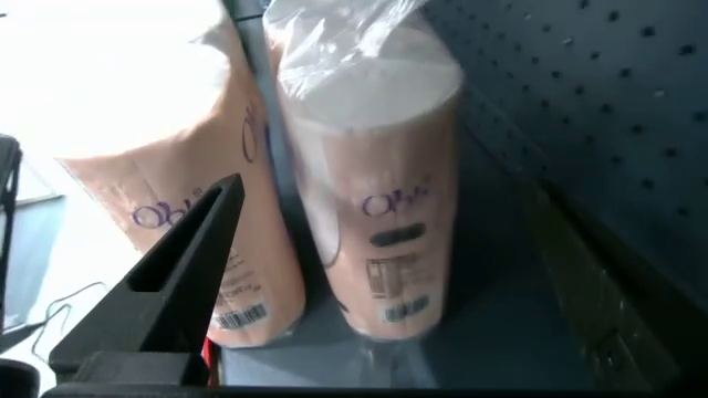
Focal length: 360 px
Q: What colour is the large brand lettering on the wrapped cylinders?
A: The large lettering is purple.
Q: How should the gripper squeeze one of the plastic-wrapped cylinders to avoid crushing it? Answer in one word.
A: Gently
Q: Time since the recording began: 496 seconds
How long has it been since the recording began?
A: 496 seconds
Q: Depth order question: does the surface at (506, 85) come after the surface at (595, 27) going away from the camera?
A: Yes
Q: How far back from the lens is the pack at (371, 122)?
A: 14.2 cm
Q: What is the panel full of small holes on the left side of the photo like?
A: The panel with holes is on the right.
